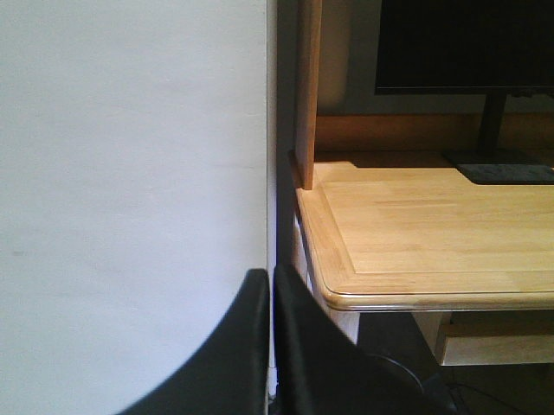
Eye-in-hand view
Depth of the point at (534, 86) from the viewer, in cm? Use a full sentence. From the lens, the point at (534, 86) is about 78 centimetres away.
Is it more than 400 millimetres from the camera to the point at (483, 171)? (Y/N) Y
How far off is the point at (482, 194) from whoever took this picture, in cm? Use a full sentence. From the lens, the point at (482, 194) is about 71 centimetres away.
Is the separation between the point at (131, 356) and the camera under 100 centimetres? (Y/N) Y
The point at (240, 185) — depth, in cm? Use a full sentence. The point at (240, 185) sits 73 centimetres from the camera.
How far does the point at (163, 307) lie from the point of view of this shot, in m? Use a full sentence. The camera sees the point at (163, 307) at a depth of 0.82 metres.
